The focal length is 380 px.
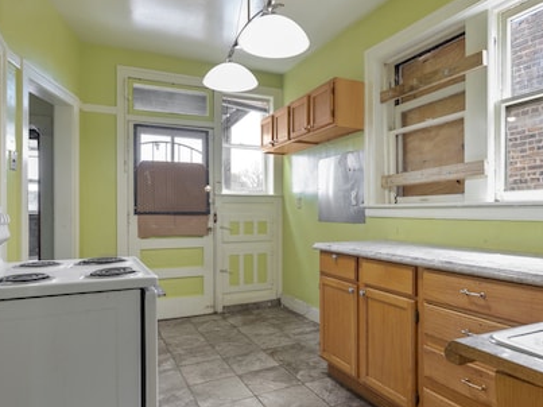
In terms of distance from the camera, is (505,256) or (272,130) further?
(272,130)

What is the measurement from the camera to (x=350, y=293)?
2332 millimetres

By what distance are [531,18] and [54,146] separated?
3.83 meters

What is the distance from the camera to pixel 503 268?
4.81 feet

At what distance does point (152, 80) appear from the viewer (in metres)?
4.15

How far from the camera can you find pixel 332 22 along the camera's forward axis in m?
3.41

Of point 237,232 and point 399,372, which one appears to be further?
point 237,232

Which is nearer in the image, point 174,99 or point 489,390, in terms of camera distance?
point 489,390

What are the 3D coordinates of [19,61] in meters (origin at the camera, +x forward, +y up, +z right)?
(2.49, 0.88, -1.57)

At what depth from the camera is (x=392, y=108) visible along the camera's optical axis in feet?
10.1

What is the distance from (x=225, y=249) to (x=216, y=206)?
506 mm

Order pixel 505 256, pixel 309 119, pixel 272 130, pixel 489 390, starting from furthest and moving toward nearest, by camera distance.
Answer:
pixel 272 130
pixel 309 119
pixel 505 256
pixel 489 390

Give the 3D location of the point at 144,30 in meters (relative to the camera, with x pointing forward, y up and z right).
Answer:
(3.62, 1.57, -1.15)

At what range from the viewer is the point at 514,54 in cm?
221

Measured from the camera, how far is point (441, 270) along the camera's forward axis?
1.72 m

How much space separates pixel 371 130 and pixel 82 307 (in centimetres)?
253

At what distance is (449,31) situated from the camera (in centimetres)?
257

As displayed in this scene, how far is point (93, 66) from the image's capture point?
3937 mm

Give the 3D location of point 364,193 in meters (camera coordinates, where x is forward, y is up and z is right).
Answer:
(3.22, 0.08, 0.79)

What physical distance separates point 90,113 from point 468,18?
11.1 ft

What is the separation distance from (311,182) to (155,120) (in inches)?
70.0

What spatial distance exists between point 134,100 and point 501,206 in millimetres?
3547

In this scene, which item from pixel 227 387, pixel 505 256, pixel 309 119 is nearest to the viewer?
pixel 505 256
